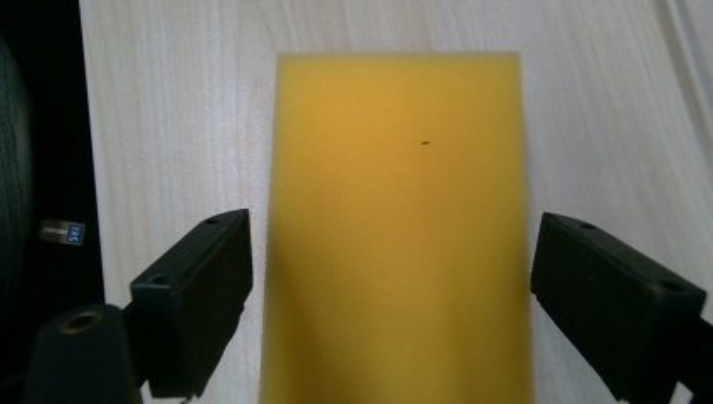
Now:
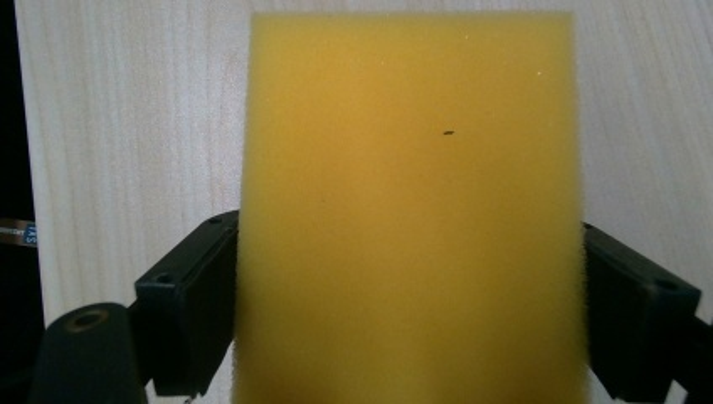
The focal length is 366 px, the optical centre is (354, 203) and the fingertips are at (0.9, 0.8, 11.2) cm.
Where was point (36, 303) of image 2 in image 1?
[77, 295]
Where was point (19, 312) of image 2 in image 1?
[63, 302]
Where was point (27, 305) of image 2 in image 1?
[70, 296]
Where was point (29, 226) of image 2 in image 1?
[72, 226]
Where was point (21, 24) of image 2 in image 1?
[88, 58]
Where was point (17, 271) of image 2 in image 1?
[62, 265]
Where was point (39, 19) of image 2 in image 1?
[102, 53]
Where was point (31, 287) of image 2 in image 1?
[72, 280]
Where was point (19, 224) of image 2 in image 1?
[63, 225]
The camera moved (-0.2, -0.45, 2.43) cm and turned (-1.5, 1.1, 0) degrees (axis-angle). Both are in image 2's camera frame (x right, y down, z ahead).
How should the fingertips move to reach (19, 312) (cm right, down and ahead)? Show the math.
Same point in image 1: (63, 302)
Lens distortion: small
Without the rotation = (63, 302) rotated by (1.5, -1.1, 0) degrees = (53, 293)
Shift in x = 53 - 19 = 34 px
Pixels from centre = 53 - 354 = -301 px
Depth = (focal length * move right - pixels from centre * move ahead) / shift = (366 * (-0.2) - (-301) * 2.43) / 34 = (-73.2 - (-731.43)) / 34 = 658.23 / 34 = 19.4 cm
Right of the camera = (x - centre x) * depth / focal length = (19 - 354) * 19.4 / 366 = -17.8 cm
Down from the camera = (y - centre y) * depth / focal length = (312 - 203) * 19.4 / 366 = 5.8 cm
Offset = (right, down, depth) - fingertips = (-17.8, 5.8, 19.4) - (0.9, 0.8, 11.2) = (-18.7, 5.0, 8.2) cm
If I closed now, would that point be between the fingertips? no
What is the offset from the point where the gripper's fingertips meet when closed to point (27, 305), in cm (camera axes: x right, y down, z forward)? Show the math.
Same point in image 1: (70, 296)
Lens distortion: small
Without the rotation = (70, 296) rotated by (1.5, -1.1, 0) degrees = (60, 287)
Shift in x = 60 - 27 = 33 px
Pixels from centre = 60 - 354 = -294 px
Depth = (focal length * move right - pixels from centre * move ahead) / shift = (366 * (-0.2) - (-294) * 2.43) / 33 = (-73.2 - (-714.42)) / 33 = 641.22 / 33 = 19.4 cm
Right of the camera ~ -17.5 cm
Down from the camera ~ 5.5 cm
Offset = (right, down, depth) - fingertips = (-17.5, 5.5, 19.4) - (0.9, 0.8, 11.2) = (-18.4, 4.7, 8.2) cm
If I closed now, would that point be between the fingertips? no
